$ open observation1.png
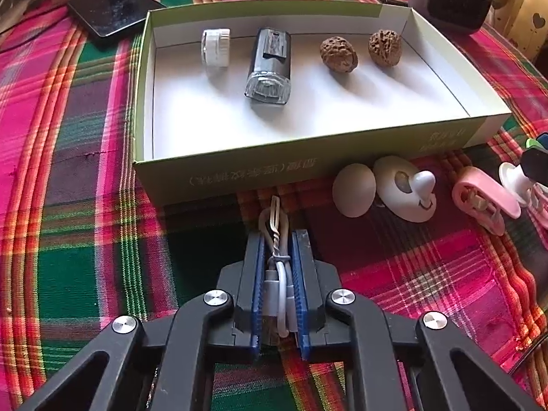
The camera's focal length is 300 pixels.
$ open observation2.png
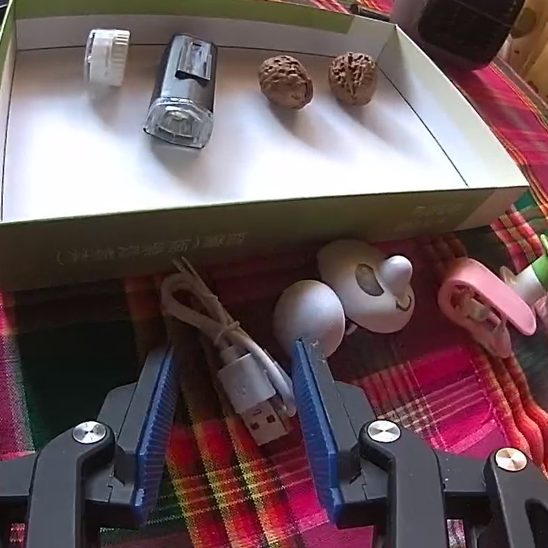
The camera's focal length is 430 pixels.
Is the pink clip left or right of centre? right
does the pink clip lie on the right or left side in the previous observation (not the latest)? right
